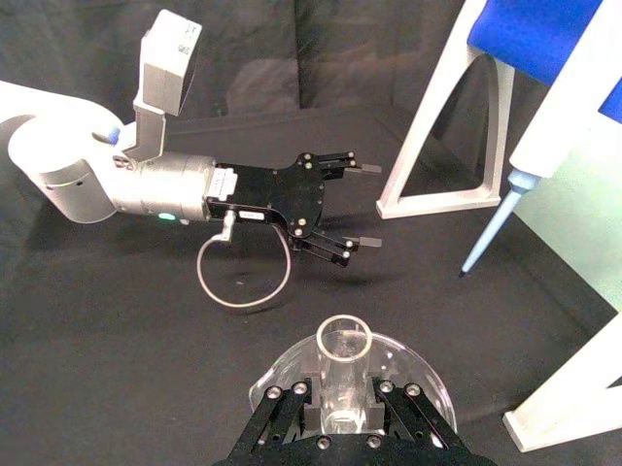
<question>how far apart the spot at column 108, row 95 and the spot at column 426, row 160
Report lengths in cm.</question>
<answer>Somewhere around 54.4 centimetres.</answer>
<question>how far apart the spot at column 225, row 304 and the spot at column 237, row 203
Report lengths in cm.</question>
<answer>Somewhere around 9.4 centimetres.</answer>
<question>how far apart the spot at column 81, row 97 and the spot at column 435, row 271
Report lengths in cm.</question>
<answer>Somewhere around 63.7 centimetres.</answer>
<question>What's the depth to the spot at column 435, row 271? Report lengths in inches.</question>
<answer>Around 16.4 inches.</answer>
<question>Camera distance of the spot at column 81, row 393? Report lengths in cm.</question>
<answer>The depth is 30.7 centimetres.</answer>
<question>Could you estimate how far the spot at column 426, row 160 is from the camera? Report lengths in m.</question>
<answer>Roughly 0.585 metres from the viewpoint.</answer>
